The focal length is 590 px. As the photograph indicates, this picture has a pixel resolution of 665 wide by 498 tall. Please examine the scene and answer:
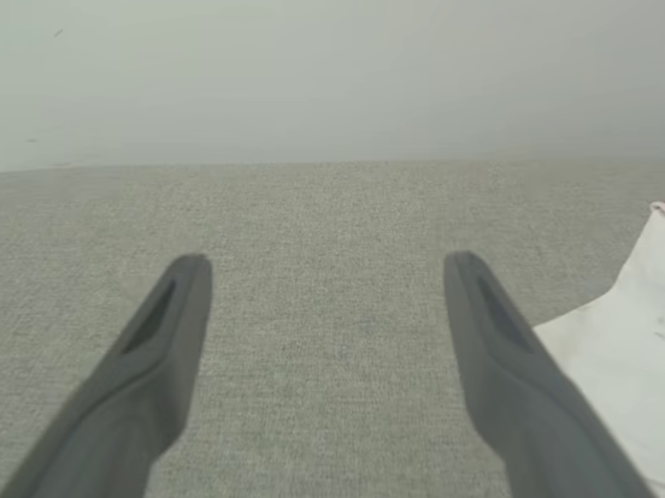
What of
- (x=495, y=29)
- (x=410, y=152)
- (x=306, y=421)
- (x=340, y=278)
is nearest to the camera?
(x=306, y=421)

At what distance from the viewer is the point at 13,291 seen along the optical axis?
0.935 feet

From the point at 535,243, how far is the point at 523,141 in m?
0.323

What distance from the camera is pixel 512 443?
7.4cm

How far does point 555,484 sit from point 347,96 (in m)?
0.535

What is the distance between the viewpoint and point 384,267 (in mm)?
283

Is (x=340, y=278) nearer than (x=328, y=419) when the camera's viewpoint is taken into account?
No

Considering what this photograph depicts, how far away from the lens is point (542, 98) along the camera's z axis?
0.555 metres

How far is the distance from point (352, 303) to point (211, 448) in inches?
3.45

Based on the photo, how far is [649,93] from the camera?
0.545 meters

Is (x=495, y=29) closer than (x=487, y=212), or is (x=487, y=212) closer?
(x=487, y=212)

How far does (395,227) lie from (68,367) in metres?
0.169

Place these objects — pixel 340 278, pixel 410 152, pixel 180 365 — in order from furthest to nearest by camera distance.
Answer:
pixel 410 152
pixel 340 278
pixel 180 365

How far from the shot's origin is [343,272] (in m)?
0.281

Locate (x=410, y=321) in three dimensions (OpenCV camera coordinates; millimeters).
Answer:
(33, 30, 248)

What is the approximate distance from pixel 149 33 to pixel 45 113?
0.500 feet

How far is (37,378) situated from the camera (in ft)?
0.773

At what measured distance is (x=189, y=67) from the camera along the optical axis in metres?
0.567

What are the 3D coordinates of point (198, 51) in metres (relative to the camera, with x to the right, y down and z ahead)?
(-0.128, -0.190, 0.557)

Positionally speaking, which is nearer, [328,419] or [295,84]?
[328,419]

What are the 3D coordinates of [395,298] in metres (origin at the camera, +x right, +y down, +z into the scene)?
(0.028, 0.022, 0.261)

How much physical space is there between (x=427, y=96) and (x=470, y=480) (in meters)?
0.440

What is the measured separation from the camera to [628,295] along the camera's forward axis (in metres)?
0.240
